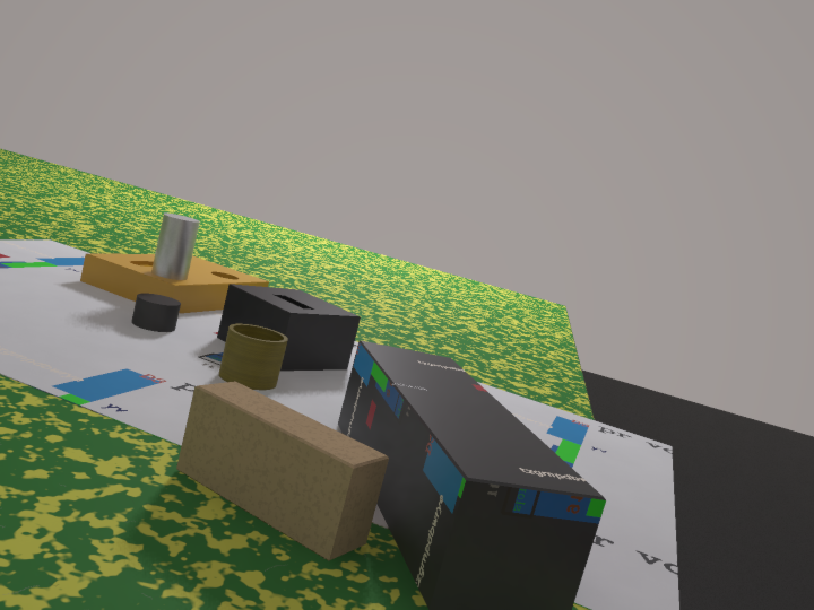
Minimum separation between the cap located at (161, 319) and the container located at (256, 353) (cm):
7.0 cm
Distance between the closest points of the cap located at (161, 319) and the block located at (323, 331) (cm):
2.7 cm
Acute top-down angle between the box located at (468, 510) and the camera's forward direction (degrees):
18°
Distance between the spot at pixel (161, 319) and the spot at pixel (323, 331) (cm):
10.4 cm
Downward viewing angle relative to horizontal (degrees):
9°
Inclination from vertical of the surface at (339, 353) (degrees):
0°
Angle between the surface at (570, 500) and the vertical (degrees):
2°
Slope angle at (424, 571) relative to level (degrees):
90°
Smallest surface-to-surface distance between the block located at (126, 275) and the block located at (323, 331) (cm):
5.1 cm
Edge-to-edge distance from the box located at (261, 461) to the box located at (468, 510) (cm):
1.3 cm
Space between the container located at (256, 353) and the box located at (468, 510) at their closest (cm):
5.3 cm
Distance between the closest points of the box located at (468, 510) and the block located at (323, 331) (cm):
8.5 cm
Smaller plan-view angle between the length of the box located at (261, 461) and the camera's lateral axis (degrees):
33°
